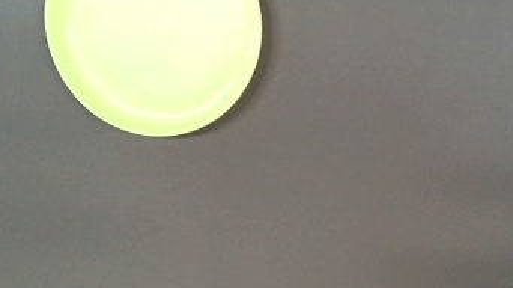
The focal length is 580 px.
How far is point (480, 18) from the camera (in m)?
0.488
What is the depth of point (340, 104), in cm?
51.2
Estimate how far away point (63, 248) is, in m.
0.559
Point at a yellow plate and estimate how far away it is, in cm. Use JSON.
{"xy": [152, 9], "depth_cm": 49.7}
